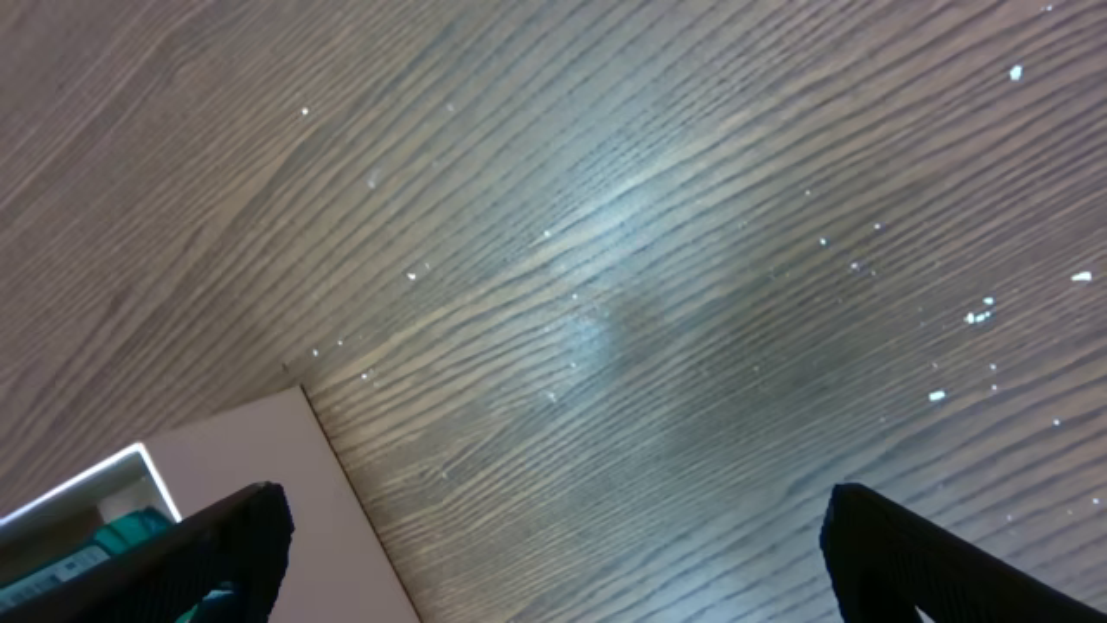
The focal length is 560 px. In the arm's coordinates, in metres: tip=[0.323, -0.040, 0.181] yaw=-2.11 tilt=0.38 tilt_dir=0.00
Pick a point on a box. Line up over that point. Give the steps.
Box: at (175, 473)
Going straight down, the gripper lands at: (629, 341)
Offset right in the image: about -0.181 m
Offset up in the image: about -0.048 m
Image right, in the arm's axes = (cos(yaw), sin(yaw)) = (cos(-2.11), sin(-2.11)) = (-0.513, -0.858)
Image up, in the arm's axes = (-sin(yaw), cos(yaw)) = (0.858, -0.513)
Move = offset right * image right + offset up * image up = -0.181 * (-0.513, -0.858) + (-0.048) * (0.858, -0.513) = (0.052, 0.180) m
Target = tip + move = (0.323, -0.040) + (0.052, 0.180) = (0.375, 0.140) m
Length of the move = sqrt(0.052^2 + 0.180^2) = 0.187 m
Lined up before the move (within 0.02 m)? 0.187 >= 0.02, so no
